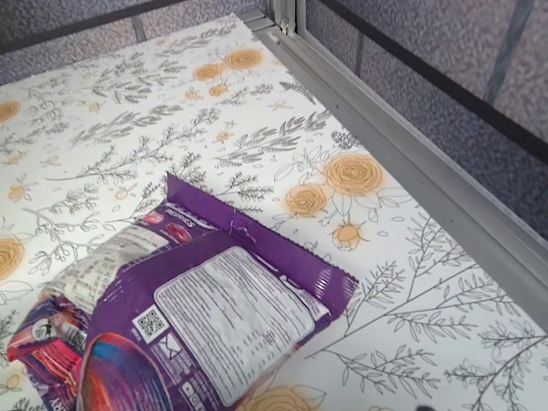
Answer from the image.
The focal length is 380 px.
How far away does the spot at (504, 78) sit from the point where this was shot? Round it. Tell me briefly.
Answer: Looks like 30 cm.
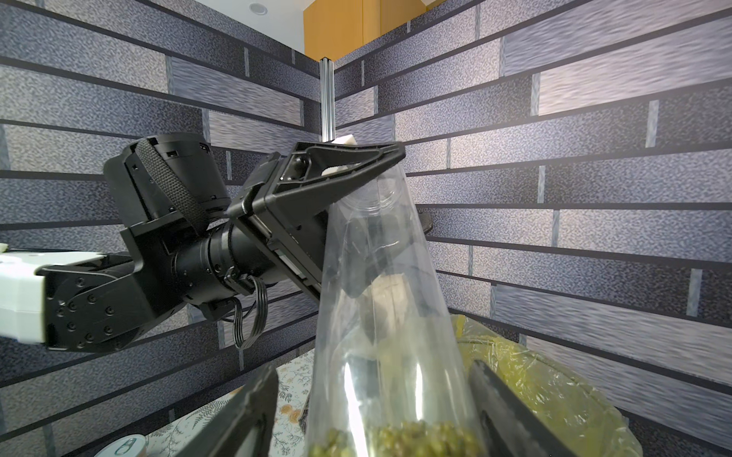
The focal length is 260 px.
How far away does the spot at (583, 208) sit from the point where this was shot? Round it. Tell me briefly.
Answer: Looks like 49 cm.
